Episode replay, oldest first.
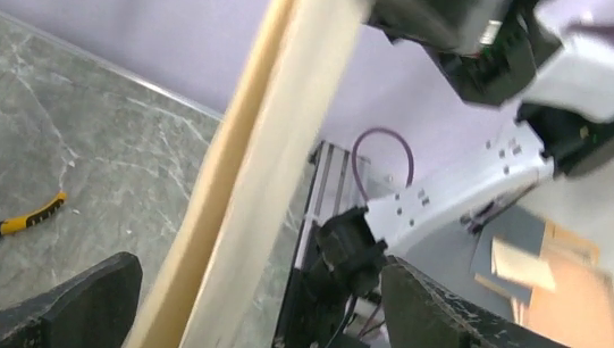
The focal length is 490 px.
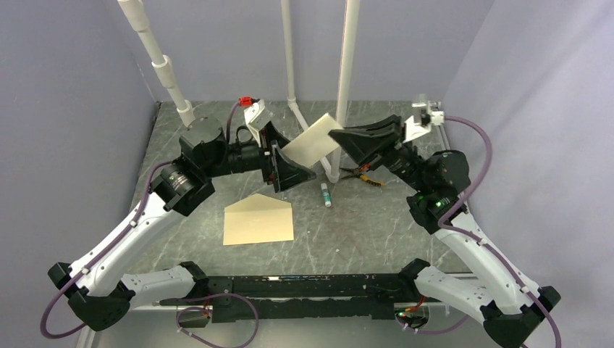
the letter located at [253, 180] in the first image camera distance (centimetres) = 11.8
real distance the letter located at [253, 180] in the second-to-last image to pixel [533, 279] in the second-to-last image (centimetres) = 84.2
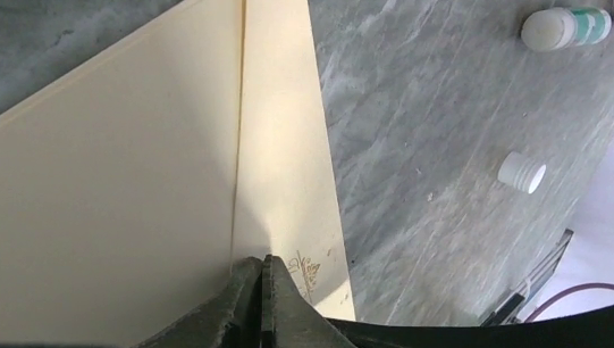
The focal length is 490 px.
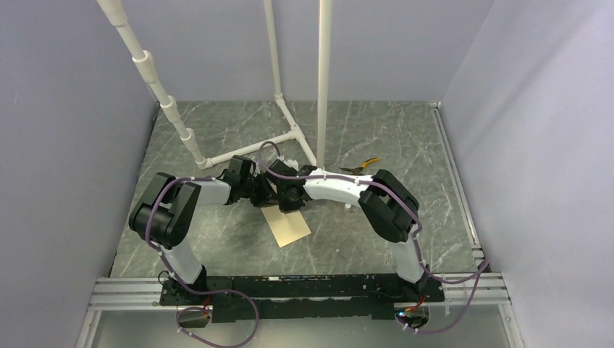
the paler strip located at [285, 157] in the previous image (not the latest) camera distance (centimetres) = 14.0
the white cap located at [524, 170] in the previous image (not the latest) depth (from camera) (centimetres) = 29.8
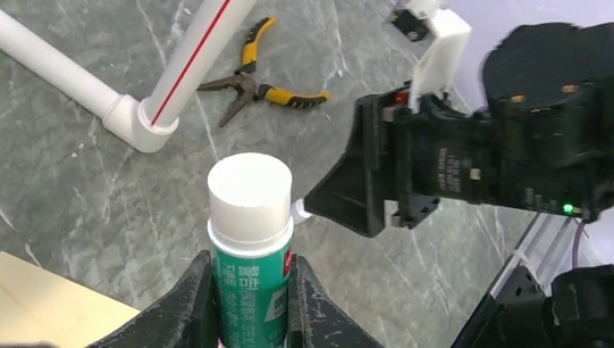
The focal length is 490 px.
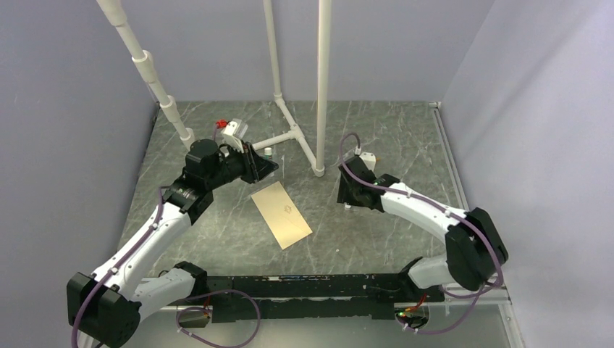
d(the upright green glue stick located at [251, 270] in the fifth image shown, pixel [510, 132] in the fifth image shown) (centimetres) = 20.3
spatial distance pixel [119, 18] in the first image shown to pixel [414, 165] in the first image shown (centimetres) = 53.9
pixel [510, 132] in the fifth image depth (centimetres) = 26.5
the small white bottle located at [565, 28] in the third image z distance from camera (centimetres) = 22.3
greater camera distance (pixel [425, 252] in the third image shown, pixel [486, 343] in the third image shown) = pixel [425, 252] in the third image shown
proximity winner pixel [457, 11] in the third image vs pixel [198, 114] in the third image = pixel [198, 114] in the third image
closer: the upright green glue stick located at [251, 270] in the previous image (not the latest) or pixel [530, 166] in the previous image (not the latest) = upright green glue stick located at [251, 270] in the previous image (not the latest)
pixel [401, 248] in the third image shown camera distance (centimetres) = 24.2
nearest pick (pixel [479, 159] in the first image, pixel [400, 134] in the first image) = pixel [479, 159] in the first image
